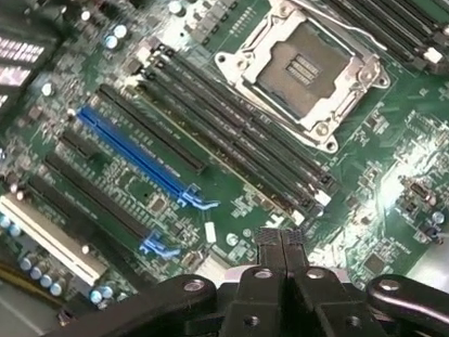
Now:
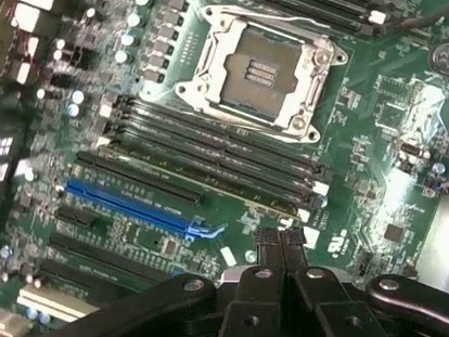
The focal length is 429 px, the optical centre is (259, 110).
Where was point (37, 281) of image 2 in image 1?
[20, 193]
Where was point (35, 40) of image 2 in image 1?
out of view
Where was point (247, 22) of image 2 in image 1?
[307, 16]
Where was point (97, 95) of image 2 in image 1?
[138, 36]
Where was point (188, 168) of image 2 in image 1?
[202, 135]
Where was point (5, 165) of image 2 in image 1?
[27, 72]
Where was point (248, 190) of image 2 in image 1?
[252, 176]
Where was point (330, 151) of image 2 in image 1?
[342, 166]
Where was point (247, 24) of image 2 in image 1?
[306, 18]
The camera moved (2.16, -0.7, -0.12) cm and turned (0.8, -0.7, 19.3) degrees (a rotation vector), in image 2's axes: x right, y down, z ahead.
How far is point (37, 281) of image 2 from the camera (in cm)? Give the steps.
Match in image 1: (20, 193)
Lens distortion: small
Corrected for the turn = (20, 193) rotated by (-0.8, 0.7, -19.3) degrees = (67, 272)
Shift in x = 67 - 37 = 30 px
Pixels from centre = 67 - 259 = -192 px
Depth = (focal length * move right - pixels from centre * move ahead) / shift = (429 * 2.16 - (-192) * (-0.12)) / 30 = (926.64 - 23.04) / 30 = 903.6 / 30 = 30.1 cm
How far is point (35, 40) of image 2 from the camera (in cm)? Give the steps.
Match in image 1: out of view, so can't triangulate
Depth ≈ 28.3 cm
